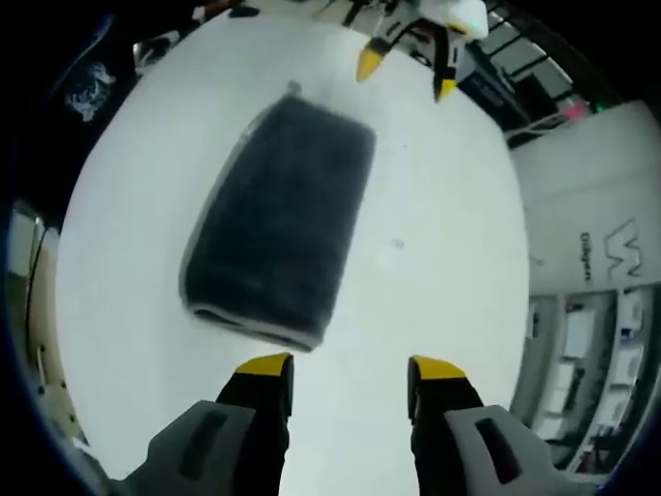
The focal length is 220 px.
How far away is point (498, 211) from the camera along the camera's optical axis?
509 millimetres

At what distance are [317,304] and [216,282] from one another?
12.0 centimetres

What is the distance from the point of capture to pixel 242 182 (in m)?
0.237

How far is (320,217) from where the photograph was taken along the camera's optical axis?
273 mm

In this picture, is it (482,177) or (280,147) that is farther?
(482,177)

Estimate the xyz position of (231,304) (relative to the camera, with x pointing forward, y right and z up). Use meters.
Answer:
(0.208, -0.119, -0.050)

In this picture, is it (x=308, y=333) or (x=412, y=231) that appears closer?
(x=308, y=333)

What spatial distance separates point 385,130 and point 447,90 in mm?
159

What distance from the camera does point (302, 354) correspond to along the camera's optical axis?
26.5 cm

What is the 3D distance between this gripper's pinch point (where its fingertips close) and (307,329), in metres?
0.125

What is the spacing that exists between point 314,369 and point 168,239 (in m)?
0.262

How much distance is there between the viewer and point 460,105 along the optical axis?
1.795 feet

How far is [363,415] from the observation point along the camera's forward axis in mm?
283

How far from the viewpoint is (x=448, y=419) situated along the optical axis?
0.051 meters

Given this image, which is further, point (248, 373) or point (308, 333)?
point (308, 333)

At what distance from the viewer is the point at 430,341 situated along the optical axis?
0.347 metres

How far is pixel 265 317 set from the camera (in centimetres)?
22.0

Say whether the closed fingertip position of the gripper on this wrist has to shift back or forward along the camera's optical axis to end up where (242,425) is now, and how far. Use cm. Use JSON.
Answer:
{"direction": "back", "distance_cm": 8.1}

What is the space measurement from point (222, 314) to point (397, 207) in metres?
0.303

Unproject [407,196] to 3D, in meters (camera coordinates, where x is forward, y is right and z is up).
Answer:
(0.366, 0.113, 0.108)

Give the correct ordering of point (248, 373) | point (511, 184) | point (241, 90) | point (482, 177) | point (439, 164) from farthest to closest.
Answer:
point (511, 184)
point (482, 177)
point (439, 164)
point (241, 90)
point (248, 373)

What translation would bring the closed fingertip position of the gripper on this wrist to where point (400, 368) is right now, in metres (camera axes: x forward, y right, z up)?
(0.190, 0.081, -0.126)

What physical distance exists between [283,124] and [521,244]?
2.486 ft

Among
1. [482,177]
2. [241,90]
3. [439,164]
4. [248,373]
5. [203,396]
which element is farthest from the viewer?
[482,177]

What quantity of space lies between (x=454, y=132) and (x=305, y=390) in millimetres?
683

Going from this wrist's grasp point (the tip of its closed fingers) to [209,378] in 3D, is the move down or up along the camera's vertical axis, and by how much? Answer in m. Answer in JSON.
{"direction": "down", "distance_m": 0.102}

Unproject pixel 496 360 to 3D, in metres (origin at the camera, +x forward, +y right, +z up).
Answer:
(0.435, 0.410, -0.275)
